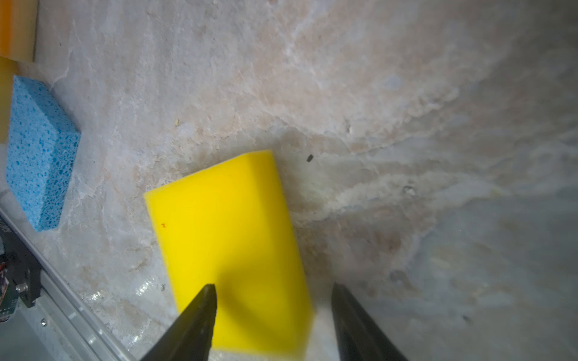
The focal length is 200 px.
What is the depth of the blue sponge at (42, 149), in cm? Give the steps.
Actual size ~ 13.1 cm
Endpoints: (35, 229), (48, 90)
Apparent size = sqrt((48 - 35)**2 + (229 - 90)**2) = 140 px
Distance from the camera = focal length * actual size / apparent size = 200 * 13.1 / 140 = 18.7 cm
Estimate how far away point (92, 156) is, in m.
0.173
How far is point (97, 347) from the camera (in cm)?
22.1
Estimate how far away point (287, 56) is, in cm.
9.4
